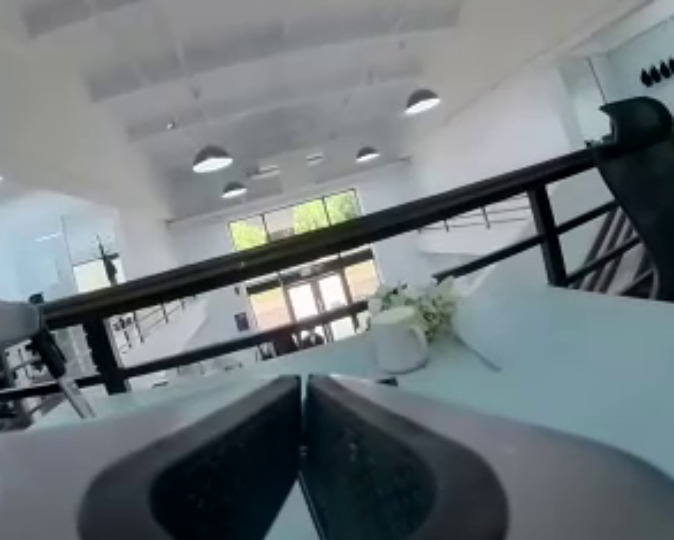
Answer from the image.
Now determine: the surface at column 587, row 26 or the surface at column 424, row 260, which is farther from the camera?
The surface at column 424, row 260.
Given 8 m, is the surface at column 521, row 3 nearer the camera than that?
Yes.
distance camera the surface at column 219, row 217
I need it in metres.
6.82 m.
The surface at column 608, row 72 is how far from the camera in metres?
4.24 m.
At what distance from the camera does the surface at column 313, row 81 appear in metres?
5.46 m.
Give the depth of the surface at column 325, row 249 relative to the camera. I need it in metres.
0.93 m.
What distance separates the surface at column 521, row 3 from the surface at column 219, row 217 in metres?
6.50 m.
